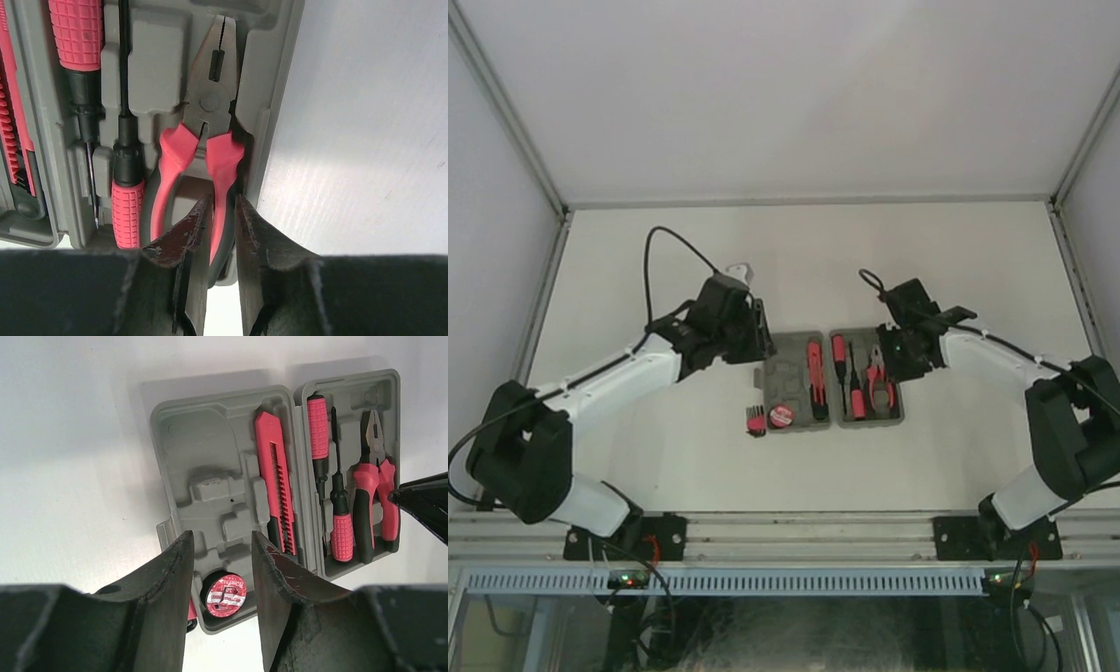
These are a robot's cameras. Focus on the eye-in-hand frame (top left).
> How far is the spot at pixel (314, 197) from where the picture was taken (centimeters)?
17.5 centimeters.
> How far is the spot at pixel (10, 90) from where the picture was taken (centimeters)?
14.9 centimeters.
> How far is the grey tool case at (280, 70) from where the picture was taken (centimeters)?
12.3 centimeters.
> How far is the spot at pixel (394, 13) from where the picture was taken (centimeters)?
12.5 centimeters.
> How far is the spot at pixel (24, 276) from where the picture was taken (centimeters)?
3.2 centimeters.
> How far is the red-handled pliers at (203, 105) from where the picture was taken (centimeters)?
13.5 centimeters.
